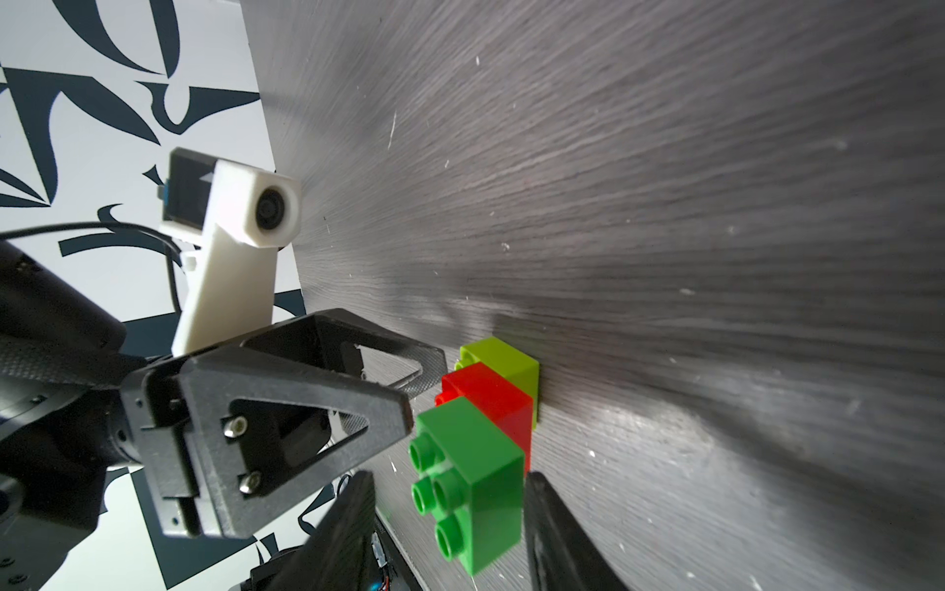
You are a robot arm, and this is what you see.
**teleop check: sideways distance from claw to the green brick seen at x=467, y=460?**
right: 3 millimetres

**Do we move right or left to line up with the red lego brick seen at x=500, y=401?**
right

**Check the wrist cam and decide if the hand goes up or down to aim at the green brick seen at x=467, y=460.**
up

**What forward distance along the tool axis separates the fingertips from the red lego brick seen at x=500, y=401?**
27 millimetres

